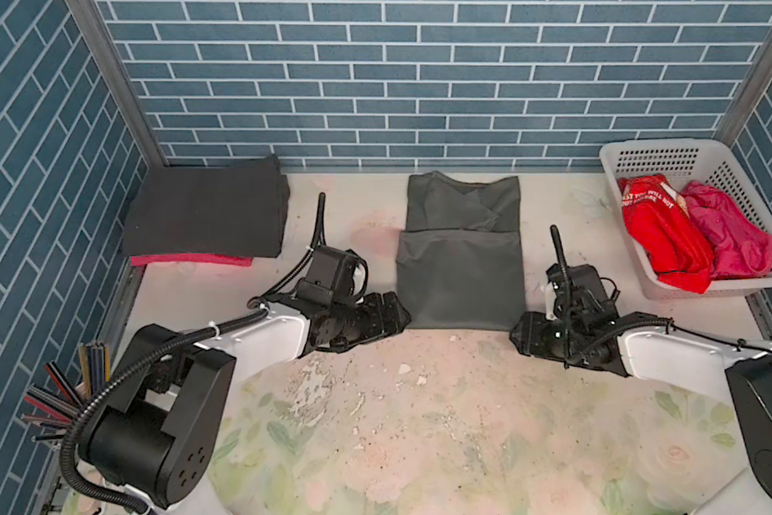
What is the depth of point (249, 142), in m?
1.221
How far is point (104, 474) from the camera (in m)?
0.474
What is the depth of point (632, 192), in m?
1.020
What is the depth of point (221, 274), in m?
1.064
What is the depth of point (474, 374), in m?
0.939
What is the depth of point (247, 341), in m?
0.568
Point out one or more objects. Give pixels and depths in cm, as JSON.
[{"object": "white plastic laundry basket", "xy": [620, 161], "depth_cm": 116.4}, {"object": "folded dark grey t shirt", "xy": [244, 198], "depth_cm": 112.8}]
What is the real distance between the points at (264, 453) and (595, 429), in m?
0.506
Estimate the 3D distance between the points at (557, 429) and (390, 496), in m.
0.273
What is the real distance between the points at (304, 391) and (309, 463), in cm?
11.2
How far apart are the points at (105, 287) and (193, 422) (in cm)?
70.0
